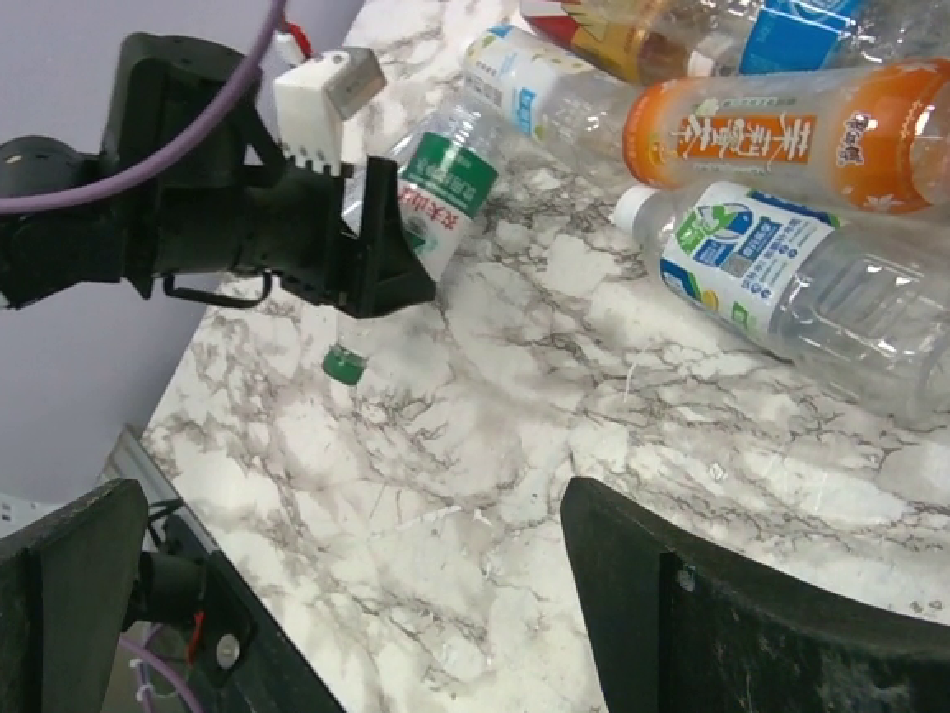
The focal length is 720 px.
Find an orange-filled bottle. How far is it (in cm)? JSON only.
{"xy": [893, 139], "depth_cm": 29.2}
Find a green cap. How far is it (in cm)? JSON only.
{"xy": [344, 363], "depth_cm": 57.9}
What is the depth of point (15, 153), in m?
0.368
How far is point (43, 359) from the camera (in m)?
0.803
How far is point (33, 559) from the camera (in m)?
0.101
